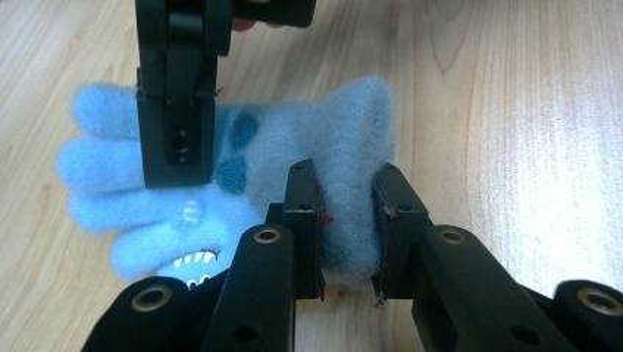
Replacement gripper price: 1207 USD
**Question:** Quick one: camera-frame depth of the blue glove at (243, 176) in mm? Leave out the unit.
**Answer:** 100

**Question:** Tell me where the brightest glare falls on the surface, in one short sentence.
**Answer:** The brightest glare is on the right side of the wooden surface.

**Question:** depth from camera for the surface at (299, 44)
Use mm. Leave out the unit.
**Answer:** 174

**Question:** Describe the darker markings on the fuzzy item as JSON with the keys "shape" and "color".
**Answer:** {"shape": "rounded spots", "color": "dark teal blue"}

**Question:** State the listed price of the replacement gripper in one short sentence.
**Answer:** The replacement gripper is priced at 1207 USD.

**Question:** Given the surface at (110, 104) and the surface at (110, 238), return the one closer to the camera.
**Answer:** surface at (110, 104)

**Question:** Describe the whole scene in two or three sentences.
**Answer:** A fuzzy light blue item with finger-like lobes, resembling a child's glove, lies on a light wood-grain surface. Black gripper jaws come in from the bottom of the view and close around one end of it. Another black mechanical part reaches in from the top and rests over the item.

